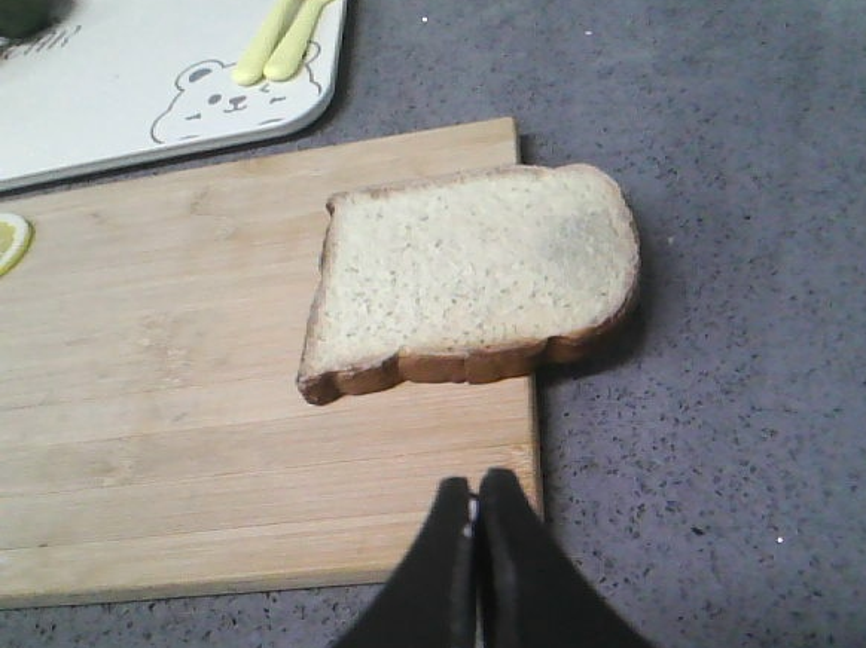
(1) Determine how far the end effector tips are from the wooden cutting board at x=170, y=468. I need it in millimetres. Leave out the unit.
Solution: 218
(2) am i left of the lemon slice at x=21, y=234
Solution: No
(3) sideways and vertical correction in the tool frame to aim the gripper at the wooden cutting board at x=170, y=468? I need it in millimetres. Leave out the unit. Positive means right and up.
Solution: [-125, -85]
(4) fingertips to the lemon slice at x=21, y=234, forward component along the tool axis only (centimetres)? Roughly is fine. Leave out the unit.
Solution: 30
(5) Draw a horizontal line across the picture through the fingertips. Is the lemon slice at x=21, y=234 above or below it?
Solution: Above
